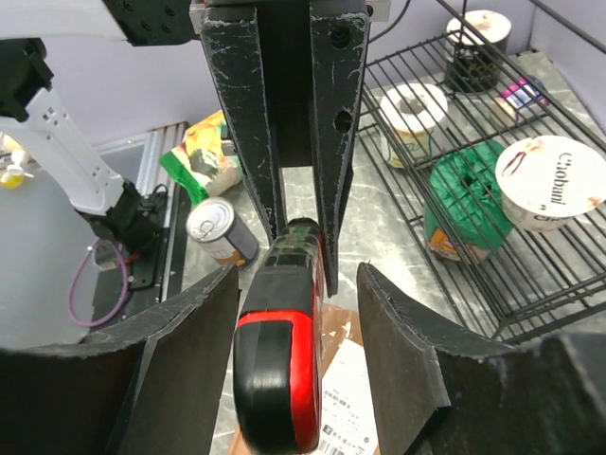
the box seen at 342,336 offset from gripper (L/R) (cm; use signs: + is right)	4
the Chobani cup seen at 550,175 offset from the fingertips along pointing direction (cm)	18
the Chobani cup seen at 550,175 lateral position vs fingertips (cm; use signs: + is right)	23
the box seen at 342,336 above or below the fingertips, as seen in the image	below
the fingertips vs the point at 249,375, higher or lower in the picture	higher
